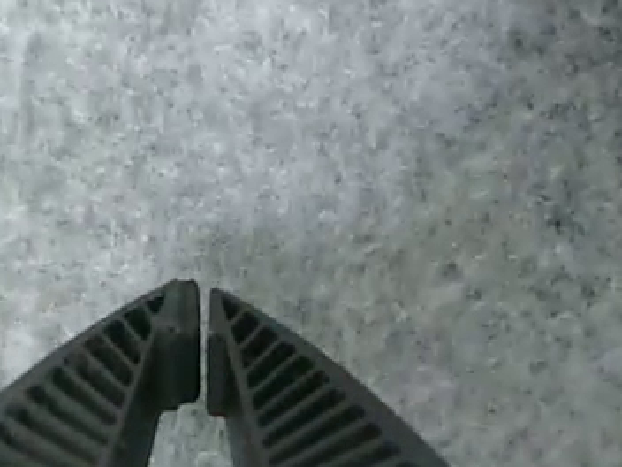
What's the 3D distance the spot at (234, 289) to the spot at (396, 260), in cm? 2.9 cm
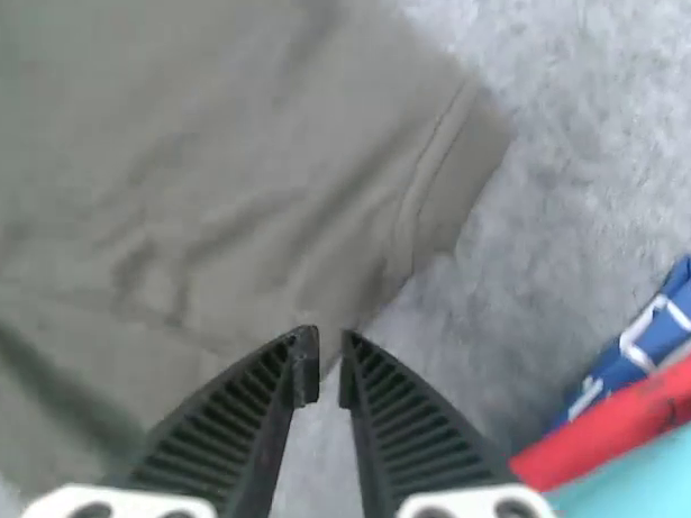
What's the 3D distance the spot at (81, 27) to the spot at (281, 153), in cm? 7.7 cm
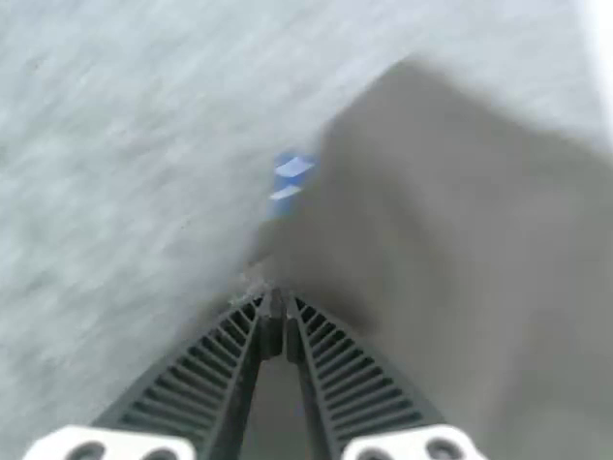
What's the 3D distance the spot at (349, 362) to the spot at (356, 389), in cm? 0.9 cm
